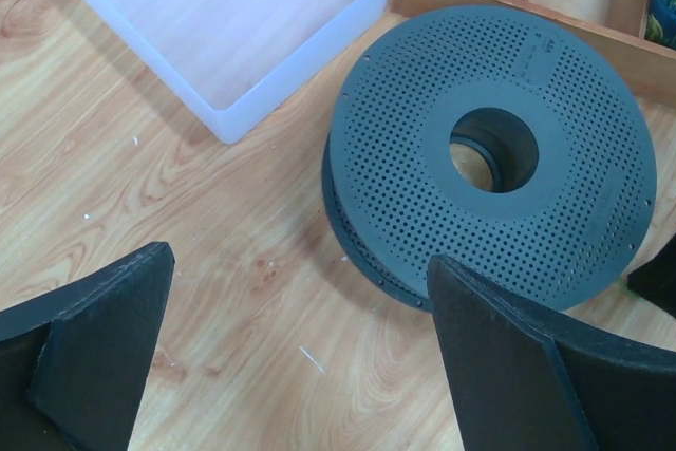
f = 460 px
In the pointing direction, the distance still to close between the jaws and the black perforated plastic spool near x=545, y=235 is 7.4 centimetres.
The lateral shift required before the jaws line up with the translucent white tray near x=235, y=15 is 5.7 centimetres to the left.
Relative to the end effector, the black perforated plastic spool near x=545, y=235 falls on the right.
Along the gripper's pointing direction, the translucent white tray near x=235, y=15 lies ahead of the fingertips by 26.4 centimetres.
